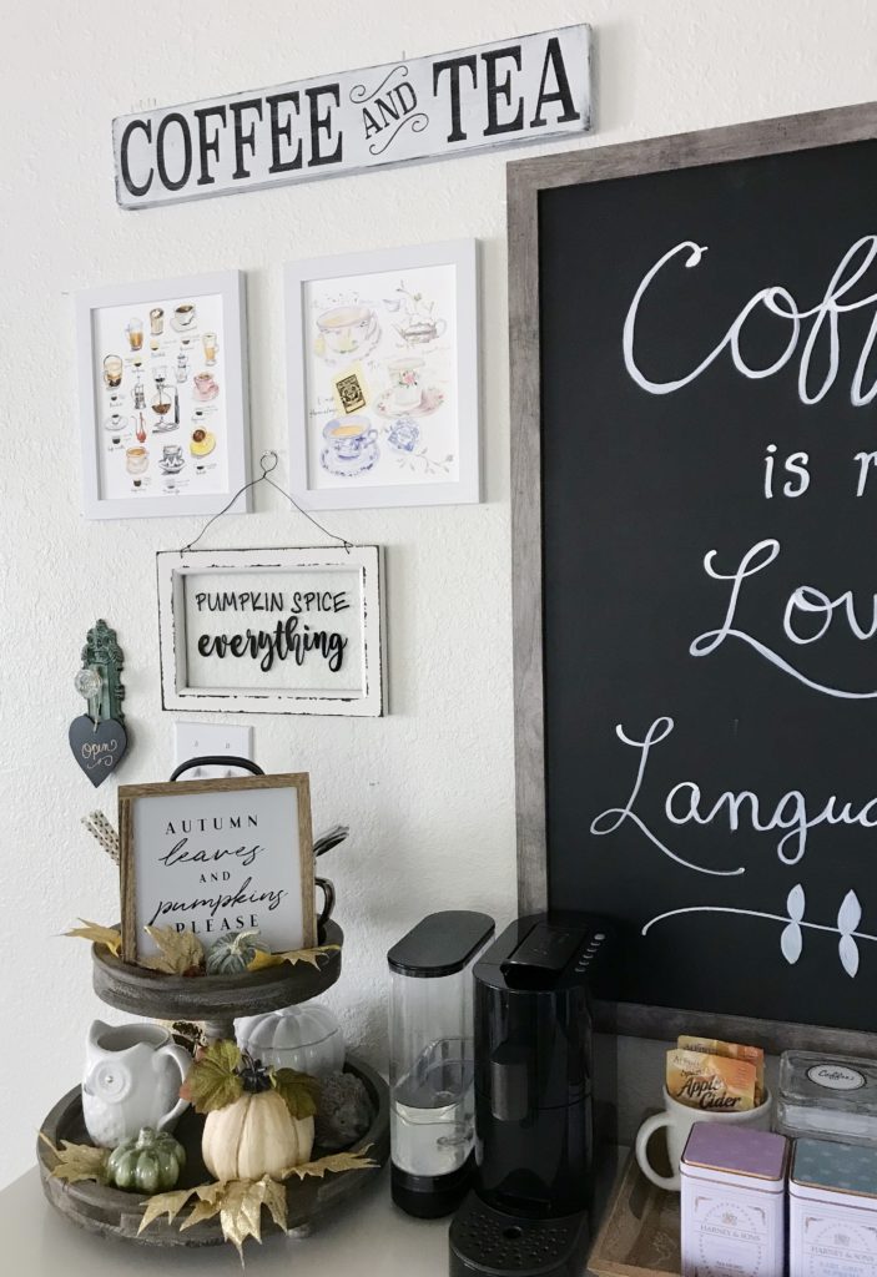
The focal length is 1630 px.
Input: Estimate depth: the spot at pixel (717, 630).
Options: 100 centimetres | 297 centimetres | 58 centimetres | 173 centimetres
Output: 173 centimetres
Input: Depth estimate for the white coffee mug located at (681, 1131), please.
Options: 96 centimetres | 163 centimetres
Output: 163 centimetres
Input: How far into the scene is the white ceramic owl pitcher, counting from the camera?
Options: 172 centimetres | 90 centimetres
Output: 172 centimetres
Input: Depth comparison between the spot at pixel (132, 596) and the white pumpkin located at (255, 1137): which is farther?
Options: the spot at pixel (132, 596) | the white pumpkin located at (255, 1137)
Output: the spot at pixel (132, 596)
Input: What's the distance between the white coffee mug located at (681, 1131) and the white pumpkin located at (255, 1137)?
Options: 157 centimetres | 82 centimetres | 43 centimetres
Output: 43 centimetres
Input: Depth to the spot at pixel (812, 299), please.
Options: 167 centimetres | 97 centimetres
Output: 167 centimetres
